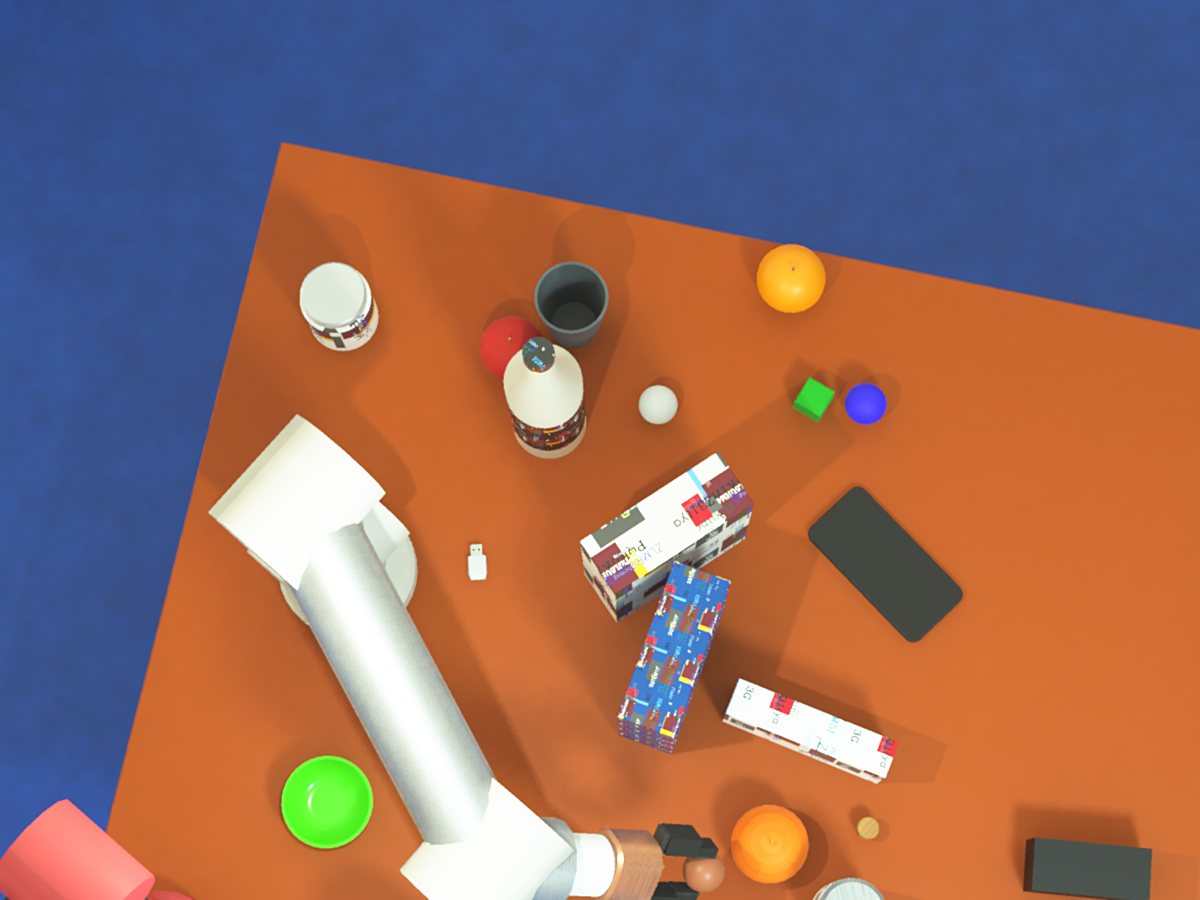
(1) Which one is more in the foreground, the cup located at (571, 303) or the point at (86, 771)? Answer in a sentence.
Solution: The cup located at (571, 303) is nearer.
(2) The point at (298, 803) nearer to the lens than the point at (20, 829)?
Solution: yes
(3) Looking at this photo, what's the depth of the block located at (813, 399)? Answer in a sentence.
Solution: Its depth is about 2.50 m.
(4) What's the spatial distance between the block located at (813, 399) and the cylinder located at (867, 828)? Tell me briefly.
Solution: Roughly 0.44 m.
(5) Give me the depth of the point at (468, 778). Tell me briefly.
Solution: 2.14 m from the camera.
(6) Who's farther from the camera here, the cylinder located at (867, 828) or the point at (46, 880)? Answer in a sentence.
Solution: The cylinder located at (867, 828) is further away.
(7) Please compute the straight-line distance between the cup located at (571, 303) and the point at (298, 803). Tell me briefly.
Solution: roughly 0.59 m
